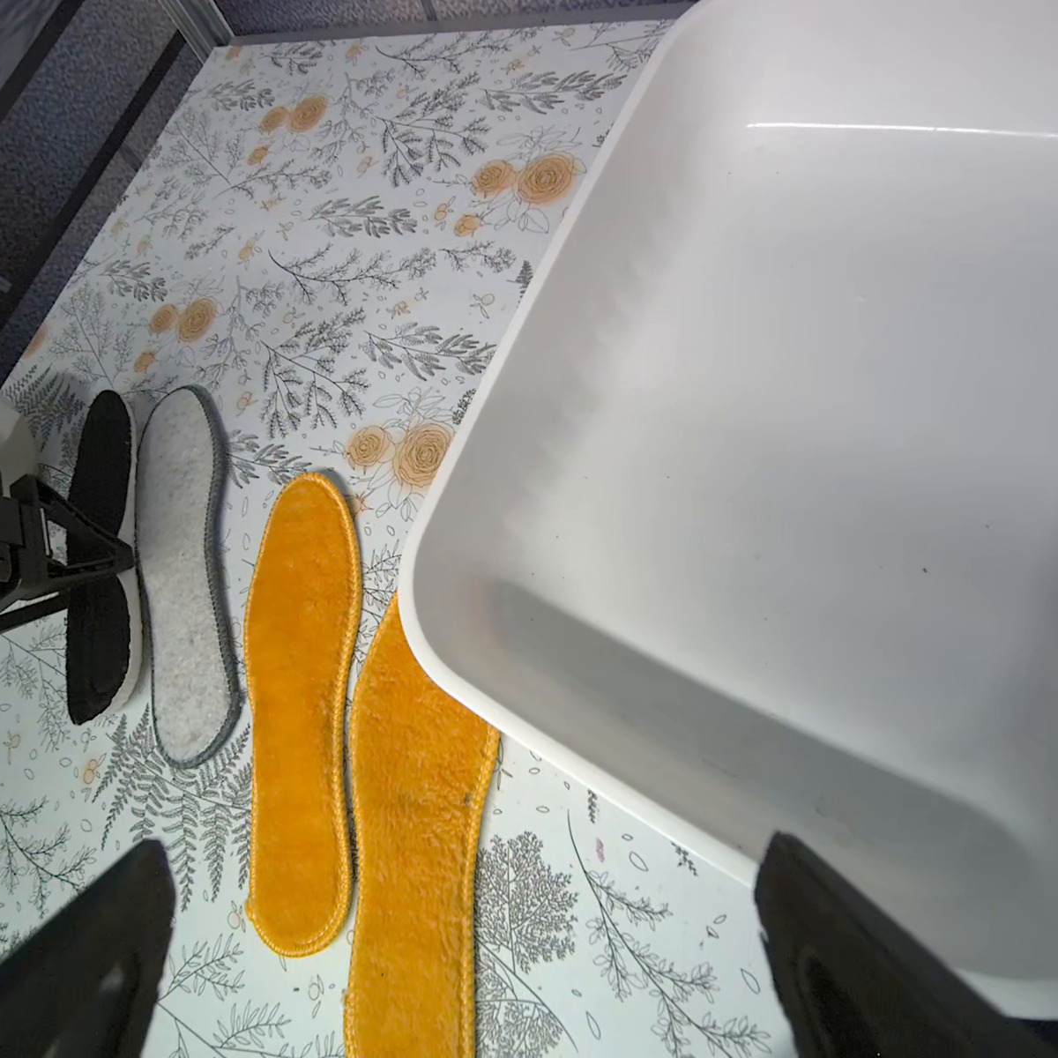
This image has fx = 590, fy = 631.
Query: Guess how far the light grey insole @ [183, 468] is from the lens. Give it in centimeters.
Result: The light grey insole @ [183, 468] sits about 41.6 centimeters away.
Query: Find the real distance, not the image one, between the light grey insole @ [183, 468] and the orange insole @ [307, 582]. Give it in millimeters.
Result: ~146 millimeters
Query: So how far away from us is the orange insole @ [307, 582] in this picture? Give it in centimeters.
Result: The depth is 34.4 centimeters.
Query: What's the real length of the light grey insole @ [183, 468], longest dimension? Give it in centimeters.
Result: About 25.5 centimeters, I think.
